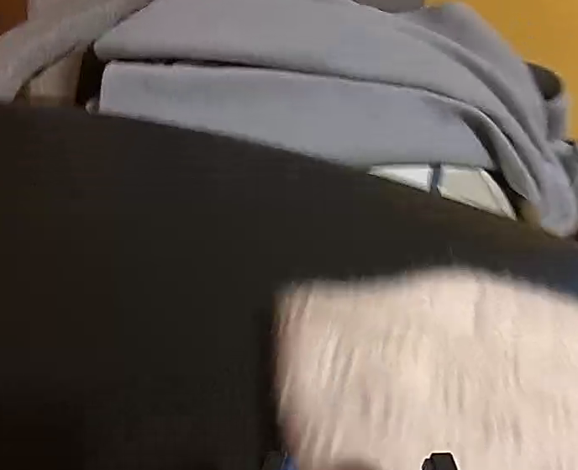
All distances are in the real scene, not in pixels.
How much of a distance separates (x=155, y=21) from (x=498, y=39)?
0.437 m

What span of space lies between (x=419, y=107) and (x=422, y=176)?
0.241ft

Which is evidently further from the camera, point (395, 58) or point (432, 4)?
point (432, 4)

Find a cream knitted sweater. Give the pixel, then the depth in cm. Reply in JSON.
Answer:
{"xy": [577, 416], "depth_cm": 16.7}

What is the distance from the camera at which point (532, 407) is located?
0.553 ft

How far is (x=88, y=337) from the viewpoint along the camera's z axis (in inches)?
7.52

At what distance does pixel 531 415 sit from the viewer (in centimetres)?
16.5

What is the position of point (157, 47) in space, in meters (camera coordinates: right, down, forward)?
(-0.148, -0.210, 0.534)

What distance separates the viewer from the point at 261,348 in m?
0.200

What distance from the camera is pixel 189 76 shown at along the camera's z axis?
0.502 m

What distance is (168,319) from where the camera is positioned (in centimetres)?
20.4

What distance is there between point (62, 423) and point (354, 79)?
456mm

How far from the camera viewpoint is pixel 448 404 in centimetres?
16.7

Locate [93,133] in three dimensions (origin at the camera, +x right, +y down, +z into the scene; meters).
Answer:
(-0.123, -0.067, 0.304)

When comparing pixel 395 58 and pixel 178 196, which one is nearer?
pixel 178 196

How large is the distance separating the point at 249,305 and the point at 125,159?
129 mm

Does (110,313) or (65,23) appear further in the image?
(65,23)

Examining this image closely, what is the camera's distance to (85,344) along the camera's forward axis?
188 millimetres
